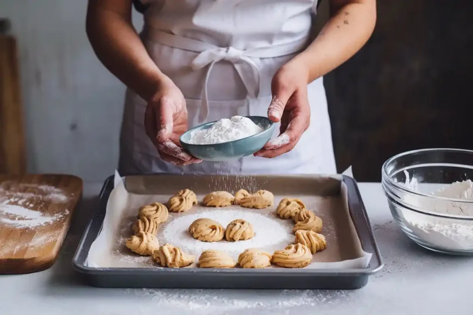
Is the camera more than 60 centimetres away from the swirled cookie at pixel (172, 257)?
Yes
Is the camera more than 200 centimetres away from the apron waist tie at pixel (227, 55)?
No
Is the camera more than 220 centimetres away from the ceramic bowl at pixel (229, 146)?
No
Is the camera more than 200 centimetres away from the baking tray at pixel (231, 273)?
No
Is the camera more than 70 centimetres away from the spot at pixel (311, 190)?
Yes
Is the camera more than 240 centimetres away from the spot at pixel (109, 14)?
No
